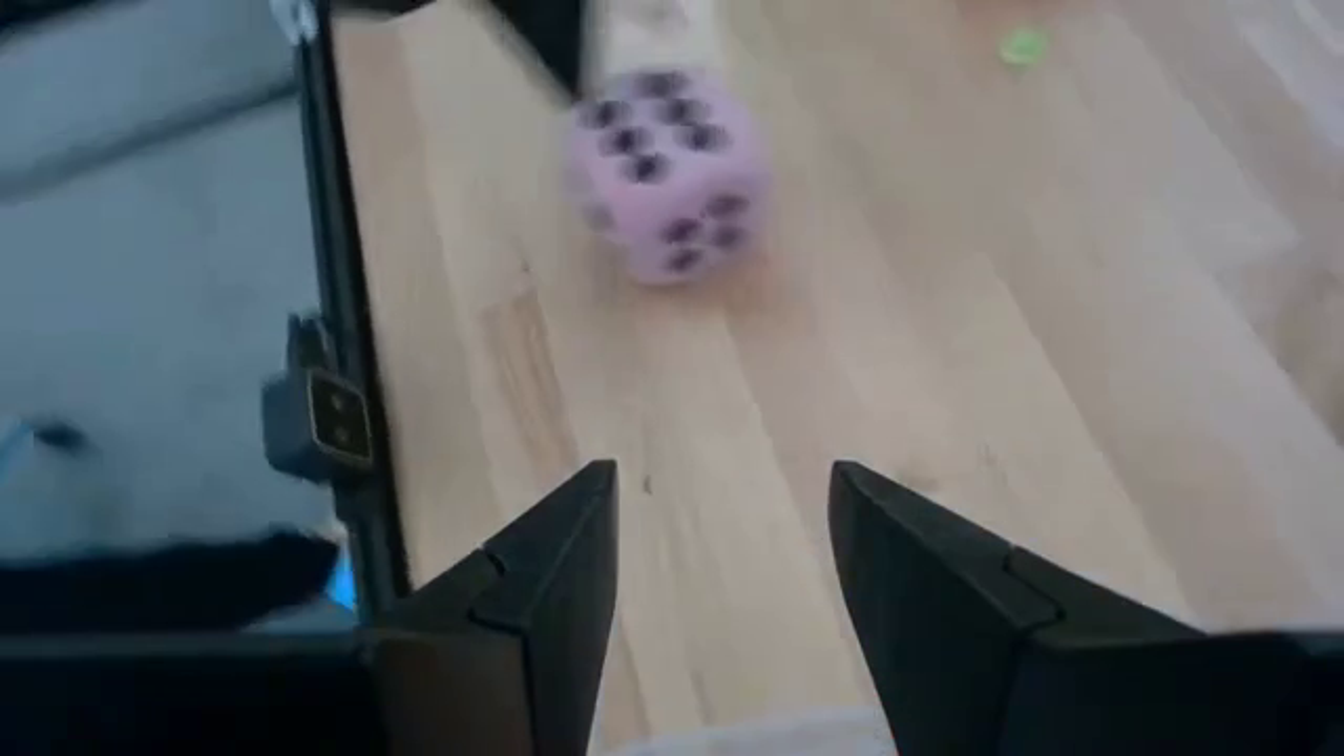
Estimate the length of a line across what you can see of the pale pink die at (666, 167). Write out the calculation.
Physical size ≈ 10.2 cm
Endpoints: (621, 77), (715, 265)
Apparent size = √((715 − 621)² + (265 − 77)²) = 210 px
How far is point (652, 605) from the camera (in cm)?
31.6
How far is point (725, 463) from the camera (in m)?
0.335
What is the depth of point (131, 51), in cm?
176.7
